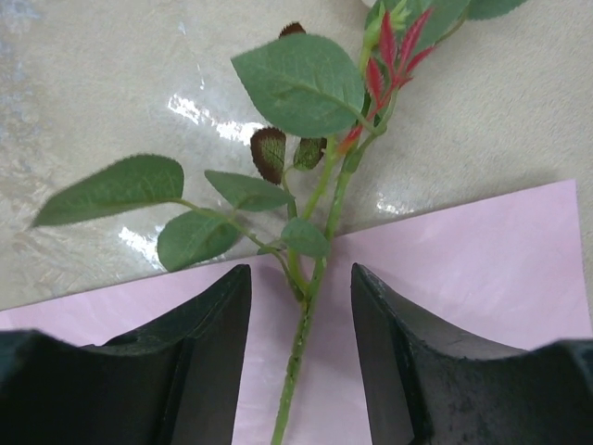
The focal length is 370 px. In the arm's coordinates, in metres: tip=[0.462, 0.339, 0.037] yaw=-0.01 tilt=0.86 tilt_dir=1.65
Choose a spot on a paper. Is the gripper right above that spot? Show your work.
Paper: at (493, 264)
Spot straight below the gripper: (303, 268)
Offset right in the picture ~ 0.082 m
Offset up in the picture ~ 0.002 m
Picture right, in the arm's axes = (cos(yaw), sin(yaw)) = (cos(-0.01), sin(-0.01)) = (1.000, -0.010)
Picture up, in the arm's axes = (-sin(yaw), cos(yaw)) = (0.010, 1.000)
Move = offset right * picture right + offset up * picture up = 0.082 * (1.000, -0.010) + 0.002 * (0.010, 1.000) = (0.082, 0.001) m
Target = tip + move = (0.462, 0.339) + (0.082, 0.001) = (0.544, 0.340) m
Distance to move = sqrt(0.082**2 + 0.001**2) = 0.082 m
Lined up (within 0.02 m)? 0.082 >= 0.02, so no
